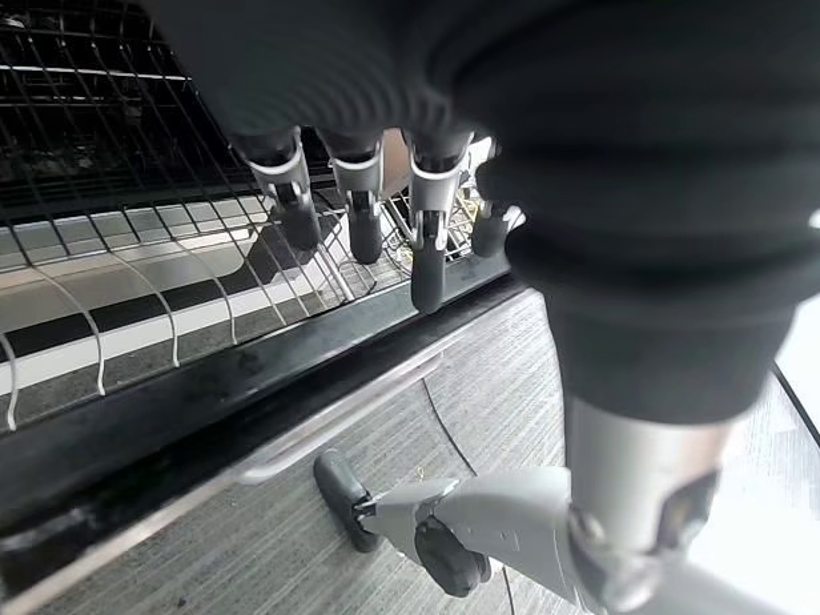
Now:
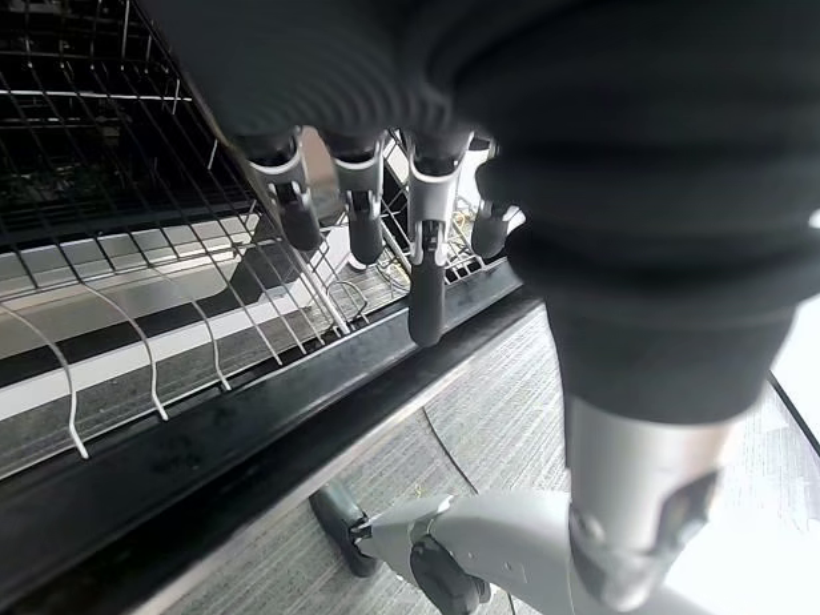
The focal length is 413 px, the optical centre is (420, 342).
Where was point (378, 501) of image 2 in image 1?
[381, 481]
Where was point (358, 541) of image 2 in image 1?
[361, 517]
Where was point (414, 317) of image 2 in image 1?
[416, 287]
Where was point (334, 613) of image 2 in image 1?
[336, 584]
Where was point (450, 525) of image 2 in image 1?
[452, 503]
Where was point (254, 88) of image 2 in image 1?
on the gripper
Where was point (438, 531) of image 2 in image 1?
[441, 511]
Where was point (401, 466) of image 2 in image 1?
[405, 449]
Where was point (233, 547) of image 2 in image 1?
[245, 489]
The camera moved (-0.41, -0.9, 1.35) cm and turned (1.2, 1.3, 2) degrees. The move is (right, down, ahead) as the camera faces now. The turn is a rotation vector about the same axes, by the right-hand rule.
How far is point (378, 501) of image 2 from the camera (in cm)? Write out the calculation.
In image 1: (381, 481)
Lens distortion: small
Without the rotation = (381, 481) rotated by (-1.2, -1.3, -2) degrees = (376, 492)
Shift in y = 492 - 501 = -9 px, too small to triangulate
Depth ≈ 75.9 cm
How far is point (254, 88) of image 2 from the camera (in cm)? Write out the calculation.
In image 1: it moves with the camera, so can't triangulate
Depth ≈ 6.6 cm
